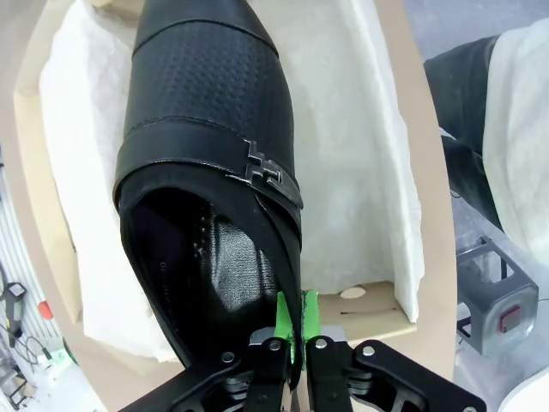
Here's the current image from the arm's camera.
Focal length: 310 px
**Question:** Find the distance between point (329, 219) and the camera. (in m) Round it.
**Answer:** 0.30 metres.

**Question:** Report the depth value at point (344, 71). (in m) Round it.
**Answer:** 0.27 metres.

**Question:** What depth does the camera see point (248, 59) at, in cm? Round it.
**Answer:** 12 centimetres.

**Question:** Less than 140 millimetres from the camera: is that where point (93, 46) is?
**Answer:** No.

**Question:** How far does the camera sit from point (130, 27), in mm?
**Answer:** 227 millimetres.

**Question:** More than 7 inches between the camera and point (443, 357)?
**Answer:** Yes.

